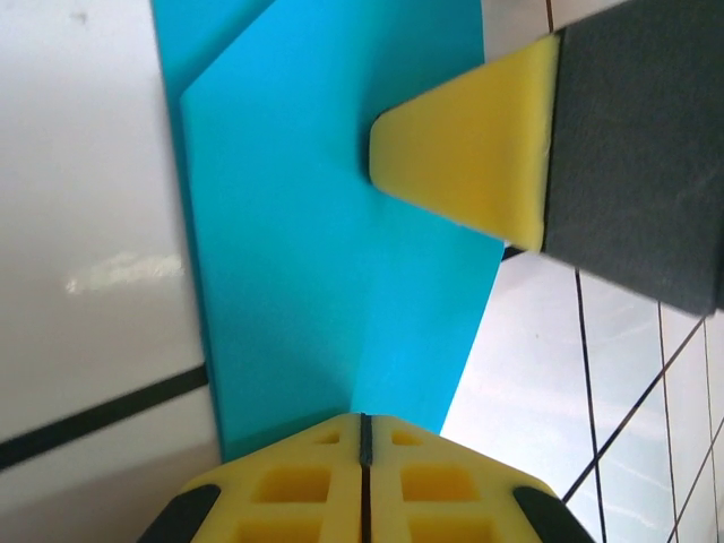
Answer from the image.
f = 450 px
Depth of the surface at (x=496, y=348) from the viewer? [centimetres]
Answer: 13.7cm
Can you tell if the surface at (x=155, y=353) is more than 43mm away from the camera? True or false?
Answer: True
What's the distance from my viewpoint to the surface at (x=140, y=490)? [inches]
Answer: 2.8in
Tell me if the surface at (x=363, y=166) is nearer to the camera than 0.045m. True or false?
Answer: False
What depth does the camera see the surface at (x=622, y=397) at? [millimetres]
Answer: 210mm
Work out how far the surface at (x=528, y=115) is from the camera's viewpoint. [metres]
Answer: 0.072m
